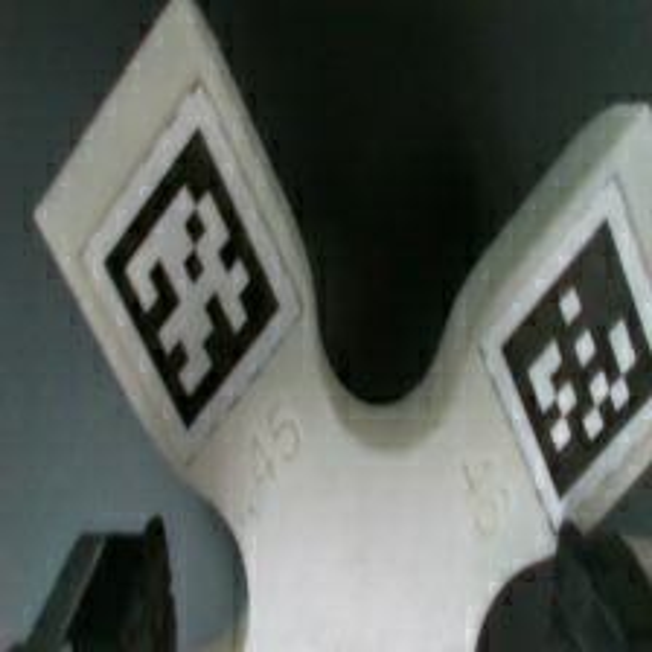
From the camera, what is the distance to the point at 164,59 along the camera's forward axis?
67mm

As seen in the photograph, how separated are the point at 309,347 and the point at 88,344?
7.1 cm

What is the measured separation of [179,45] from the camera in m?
0.068

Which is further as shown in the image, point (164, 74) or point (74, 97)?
point (74, 97)

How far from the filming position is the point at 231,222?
0.077 m

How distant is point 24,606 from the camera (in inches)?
5.16

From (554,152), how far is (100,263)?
0.311ft

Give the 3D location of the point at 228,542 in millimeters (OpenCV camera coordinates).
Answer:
(-28, 34, 125)

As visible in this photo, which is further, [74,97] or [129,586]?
[74,97]

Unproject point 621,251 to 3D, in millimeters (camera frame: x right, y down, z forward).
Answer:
(43, -6, 68)

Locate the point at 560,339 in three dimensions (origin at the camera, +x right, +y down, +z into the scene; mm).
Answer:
(35, 2, 70)

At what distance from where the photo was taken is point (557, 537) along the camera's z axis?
7.5cm

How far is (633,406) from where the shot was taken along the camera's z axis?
0.234ft

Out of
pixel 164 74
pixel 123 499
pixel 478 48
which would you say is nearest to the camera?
pixel 164 74

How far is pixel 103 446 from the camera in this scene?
0.400 feet

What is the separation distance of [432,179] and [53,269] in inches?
3.70

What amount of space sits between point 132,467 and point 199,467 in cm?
5.0

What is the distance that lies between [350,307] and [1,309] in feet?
0.292

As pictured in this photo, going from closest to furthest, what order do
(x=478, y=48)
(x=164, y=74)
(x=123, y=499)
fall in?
1. (x=164, y=74)
2. (x=478, y=48)
3. (x=123, y=499)

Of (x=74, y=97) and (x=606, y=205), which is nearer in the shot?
(x=606, y=205)

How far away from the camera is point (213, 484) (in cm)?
8.0

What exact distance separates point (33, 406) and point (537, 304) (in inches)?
4.78

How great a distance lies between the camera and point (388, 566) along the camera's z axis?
0.075 metres
